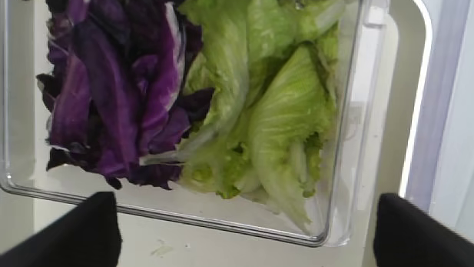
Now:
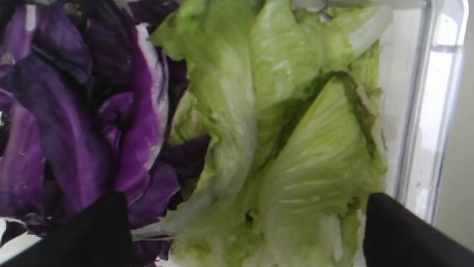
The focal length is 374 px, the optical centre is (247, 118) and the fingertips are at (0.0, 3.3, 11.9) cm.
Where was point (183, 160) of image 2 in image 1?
[193, 106]
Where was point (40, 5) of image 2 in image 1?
out of view
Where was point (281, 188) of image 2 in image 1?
[263, 120]
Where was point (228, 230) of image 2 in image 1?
[225, 152]
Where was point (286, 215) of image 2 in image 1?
[266, 140]
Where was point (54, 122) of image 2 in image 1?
[100, 70]
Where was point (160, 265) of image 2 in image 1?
[171, 187]
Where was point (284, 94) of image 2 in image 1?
[268, 52]
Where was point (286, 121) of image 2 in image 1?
[269, 73]
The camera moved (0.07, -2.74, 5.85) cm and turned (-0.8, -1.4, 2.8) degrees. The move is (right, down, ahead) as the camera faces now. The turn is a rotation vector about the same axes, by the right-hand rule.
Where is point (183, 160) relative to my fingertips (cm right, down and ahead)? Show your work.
Same point in image 1: (193, 106)
Lens distortion: small
Without the rotation = (193, 106) rotated by (0.8, 1.4, -2.8) degrees = (202, 103)
Disparity in y = 103 − 160 = -57 px
Pixels from centre = 103 − 118 = -15 px
Depth = (focal length × move down − pixels from centre × move ahead) / disparity = (374 × (-2.74) − (-15) × 5.85) / (-57) = (-1024.76 − (-87.75)) / (-57) = -937.01 / (-57) = 16.4 cm
Right of the camera = (x − centre x) × depth / focal length = (183 − 247) × 16.4 / 374 = -2.8 cm
Down from the camera = (y − centre y) × depth / focal length = (160 − 118) × 16.4 / 374 = 1.8 cm
Offset = (right, down, depth) − fingertips = (-2.8, 1.8, 16.4) − (0.0, 3.3, 11.9) = (-2.8, -1.5, 4.5) cm
Between the fingers? no
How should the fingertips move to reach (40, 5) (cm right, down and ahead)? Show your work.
Same point in image 1: out of view, so can't triangulate
Estimated depth ≈ 16.1 cm
Right of the camera = (x − centre x) × depth / focal length = (40 − 247) × 16.1 / 374 = -8.9 cm
Down from the camera = (y − centre y) × depth / focal length = (5 − 118) × 16.1 / 374 = -4.9 cm
Offset = (right, down, depth) − fingertips = (-8.9, -4.9, 16.1) − (0.0, 3.3, 11.9) = (-8.9, -8.2, 4.2) cm
Between the fingers? no
